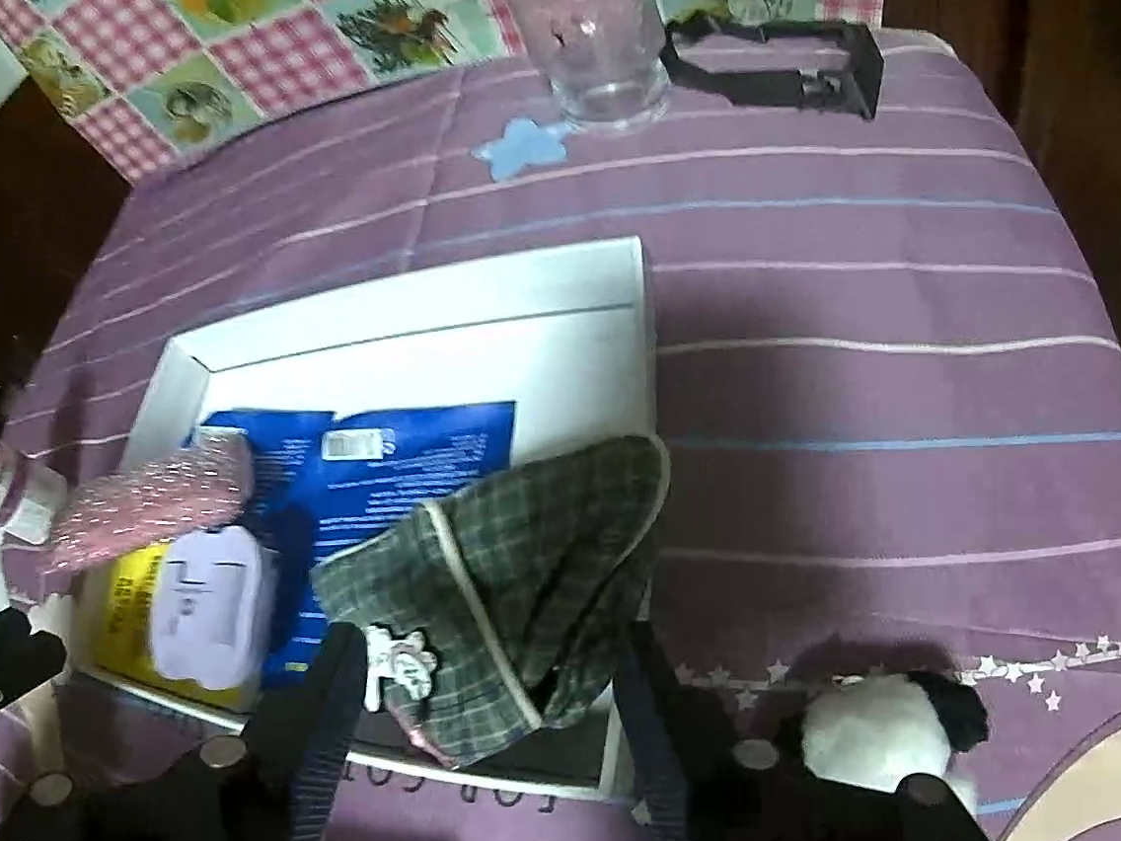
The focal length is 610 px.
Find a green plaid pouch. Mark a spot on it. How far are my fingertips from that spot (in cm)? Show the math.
Where the fingertips would meet: pixel (490, 652), depth ≈ 12.9 cm
Green plaid pouch: pixel (523, 575), depth ≈ 15.1 cm
Ahead = object depth − fingertip depth = 15.1 − 12.9 = 2.2 cm
Right of the fingertips ≈ 0.8 cm
Down from the fingertips ≈ -1.4 cm
Total distance = √(ahead² + right² + down²) = √(2.2² + 0.8² + (-1.4)²) = 2.7 cm
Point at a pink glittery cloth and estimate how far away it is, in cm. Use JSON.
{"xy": [199, 487], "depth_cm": 24.1}
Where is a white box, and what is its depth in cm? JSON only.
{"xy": [551, 331], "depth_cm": 25.9}
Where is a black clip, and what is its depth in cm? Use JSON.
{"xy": [847, 90], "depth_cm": 23.7}
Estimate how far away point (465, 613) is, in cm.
15.5
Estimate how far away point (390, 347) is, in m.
0.291
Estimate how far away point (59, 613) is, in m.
0.327
